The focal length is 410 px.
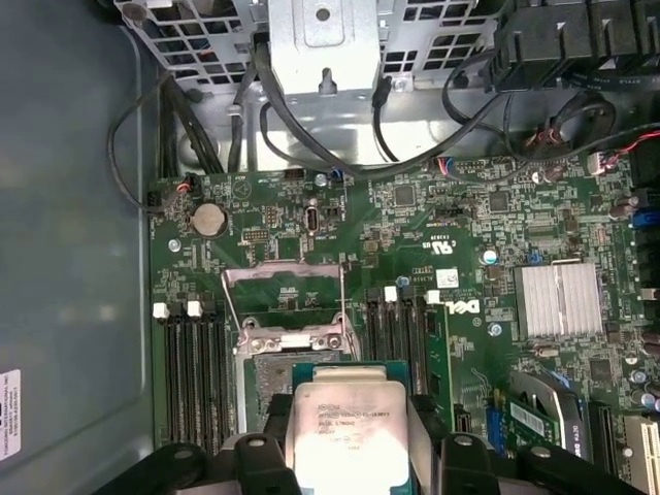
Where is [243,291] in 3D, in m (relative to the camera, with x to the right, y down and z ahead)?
(-0.052, 0.024, 0.254)

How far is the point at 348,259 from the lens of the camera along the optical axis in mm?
254

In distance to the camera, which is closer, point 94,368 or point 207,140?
point 94,368

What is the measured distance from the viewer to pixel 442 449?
0.107m

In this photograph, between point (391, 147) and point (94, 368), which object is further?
point (391, 147)

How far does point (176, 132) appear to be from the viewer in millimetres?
279

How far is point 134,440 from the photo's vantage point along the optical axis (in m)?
0.230

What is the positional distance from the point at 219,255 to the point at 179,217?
0.035 meters

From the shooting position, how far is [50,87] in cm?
17.5

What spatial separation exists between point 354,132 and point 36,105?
0.576ft

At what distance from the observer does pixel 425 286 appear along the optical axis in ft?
0.823

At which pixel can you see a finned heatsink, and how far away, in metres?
[559, 297], 0.237 metres

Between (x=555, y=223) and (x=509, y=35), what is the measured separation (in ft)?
0.392

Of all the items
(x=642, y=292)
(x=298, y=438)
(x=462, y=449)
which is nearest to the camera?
(x=462, y=449)

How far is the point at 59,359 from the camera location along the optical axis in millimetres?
173

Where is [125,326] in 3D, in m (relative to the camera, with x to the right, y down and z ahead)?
(-0.114, 0.042, 0.229)

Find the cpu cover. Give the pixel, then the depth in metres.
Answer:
(286, 268), 0.254 metres

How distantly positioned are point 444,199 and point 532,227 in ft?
0.185

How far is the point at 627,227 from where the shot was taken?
250 mm
